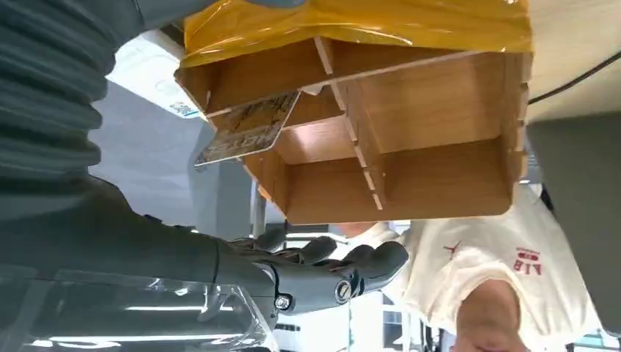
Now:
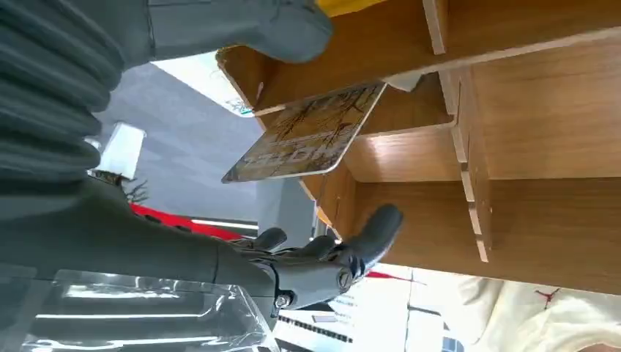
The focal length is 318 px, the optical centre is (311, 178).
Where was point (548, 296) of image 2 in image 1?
[452, 249]
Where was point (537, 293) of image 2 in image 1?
[445, 248]
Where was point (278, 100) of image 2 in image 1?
[225, 104]
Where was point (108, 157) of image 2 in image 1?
hidden
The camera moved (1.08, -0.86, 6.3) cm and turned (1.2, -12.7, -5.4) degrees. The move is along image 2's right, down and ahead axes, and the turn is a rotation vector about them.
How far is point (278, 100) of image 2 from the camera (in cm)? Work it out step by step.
Match in image 1: (225, 104)
Lens distortion: small
Corrected for the turn = (225, 104) rotated by (-1.2, 12.7, 5.4) degrees = (304, 109)
Shift in x = 304 - 278 = 26 px
Pixels from centre = 304 - 311 = -7 px
Depth = (focal length × move right - pixels from centre × move ahead) / shift = (318 × 1.08 - (-7) × 6.3) / 26 = (343.44 - (-44.1)) / 26 = 387.54 / 26 = 14.9 cm
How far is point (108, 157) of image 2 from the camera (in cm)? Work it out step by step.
Match in image 1: hidden, so can't triangulate
Depth by eye ≈ 260.0 cm
